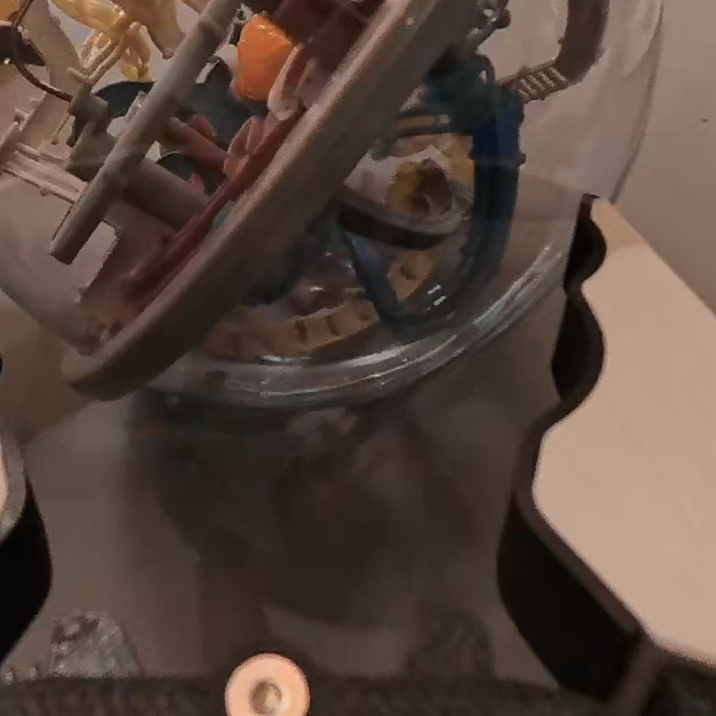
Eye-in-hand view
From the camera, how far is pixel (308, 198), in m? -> Roughly 0.104 meters
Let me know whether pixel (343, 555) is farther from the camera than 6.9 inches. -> Yep
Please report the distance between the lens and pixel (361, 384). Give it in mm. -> Roughly 150 millimeters
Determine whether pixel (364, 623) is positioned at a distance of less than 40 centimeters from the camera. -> Yep
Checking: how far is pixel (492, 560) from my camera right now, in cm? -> Roughly 21.7 centimeters
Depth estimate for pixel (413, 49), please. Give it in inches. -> Roughly 3.8 inches
